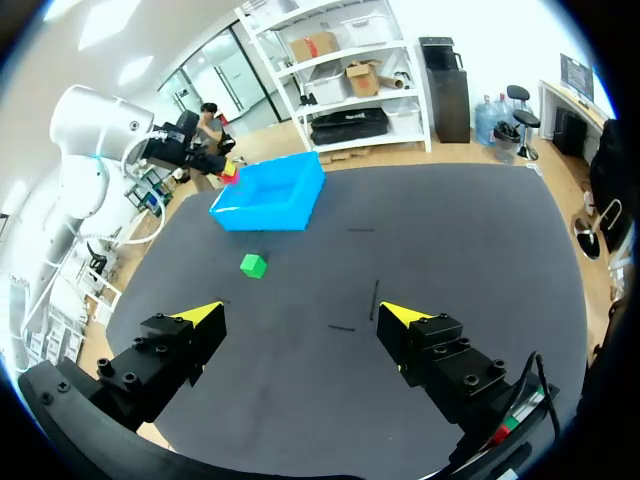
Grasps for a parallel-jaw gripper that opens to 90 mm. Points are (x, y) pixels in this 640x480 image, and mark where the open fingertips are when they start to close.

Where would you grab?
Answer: [[253, 252], [259, 286]]

